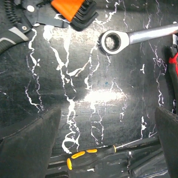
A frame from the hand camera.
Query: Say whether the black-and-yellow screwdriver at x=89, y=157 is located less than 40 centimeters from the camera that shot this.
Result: Yes.
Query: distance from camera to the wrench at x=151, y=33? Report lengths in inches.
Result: About 10.2 inches.
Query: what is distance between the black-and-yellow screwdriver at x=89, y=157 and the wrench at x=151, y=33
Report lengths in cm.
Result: About 22.9 centimeters.
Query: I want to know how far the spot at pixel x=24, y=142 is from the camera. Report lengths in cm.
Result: About 9.2 centimeters.
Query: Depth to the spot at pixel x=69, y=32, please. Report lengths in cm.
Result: About 23.2 centimeters.
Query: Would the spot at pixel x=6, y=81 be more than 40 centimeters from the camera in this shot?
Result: No.
